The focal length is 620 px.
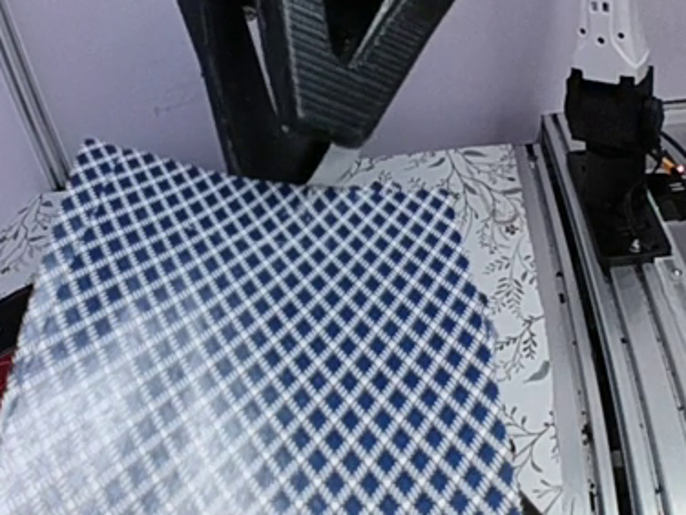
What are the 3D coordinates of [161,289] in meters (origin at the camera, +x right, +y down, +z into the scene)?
(-0.026, 0.005, 0.088)

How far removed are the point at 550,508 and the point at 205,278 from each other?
345 millimetres

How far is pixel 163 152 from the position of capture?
0.888 metres

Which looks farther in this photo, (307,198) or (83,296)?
(307,198)

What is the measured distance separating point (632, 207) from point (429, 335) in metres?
0.531

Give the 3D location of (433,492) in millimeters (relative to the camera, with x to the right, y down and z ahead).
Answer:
(11, 28, 71)

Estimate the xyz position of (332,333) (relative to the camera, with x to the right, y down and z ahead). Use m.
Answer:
(-0.001, 0.011, 0.088)

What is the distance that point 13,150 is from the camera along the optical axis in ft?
2.749

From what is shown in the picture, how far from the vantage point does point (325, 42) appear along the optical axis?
106mm

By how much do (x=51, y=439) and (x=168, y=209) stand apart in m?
0.043

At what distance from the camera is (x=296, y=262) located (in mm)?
97

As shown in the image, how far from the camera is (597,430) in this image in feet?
1.350

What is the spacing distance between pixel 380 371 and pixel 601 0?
46.3cm

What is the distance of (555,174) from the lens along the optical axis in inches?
26.72

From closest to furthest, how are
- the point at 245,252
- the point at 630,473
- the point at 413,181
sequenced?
the point at 245,252 → the point at 630,473 → the point at 413,181

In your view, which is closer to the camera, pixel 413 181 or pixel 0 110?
pixel 413 181

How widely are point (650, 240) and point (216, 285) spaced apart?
518mm

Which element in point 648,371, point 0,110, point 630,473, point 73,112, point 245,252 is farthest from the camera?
point 73,112

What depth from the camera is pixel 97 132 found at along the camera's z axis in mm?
882

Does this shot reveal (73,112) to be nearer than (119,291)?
No

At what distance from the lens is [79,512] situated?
6.3 centimetres

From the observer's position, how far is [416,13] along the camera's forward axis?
116 millimetres

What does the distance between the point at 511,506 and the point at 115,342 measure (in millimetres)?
55
